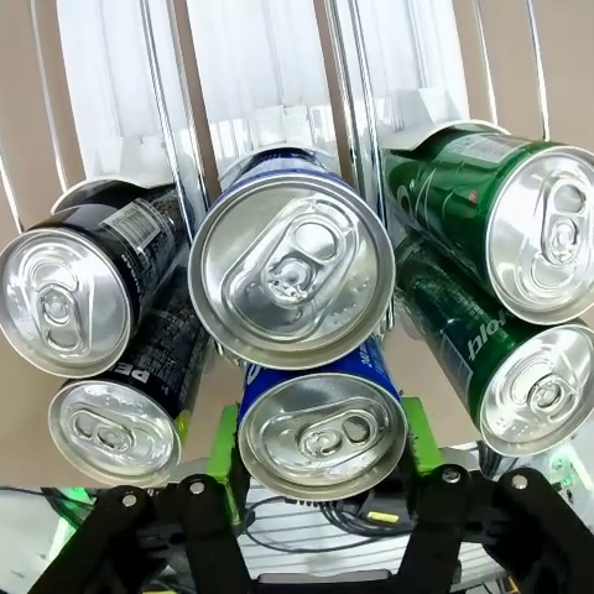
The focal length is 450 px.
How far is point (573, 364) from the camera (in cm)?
12.3
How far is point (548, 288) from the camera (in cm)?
11.1
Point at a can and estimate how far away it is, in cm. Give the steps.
Location: (323, 430)
Edges: (238, 443), (402, 408)
Apparent size = sqrt((402 - 238)^2 + (443 - 408)^2) = 168 px
Real size ≈ 4.8 cm
Depth = focal length * real size / apparent size = 450 * 4.8 / 168 = 12.9 cm
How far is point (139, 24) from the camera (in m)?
0.193
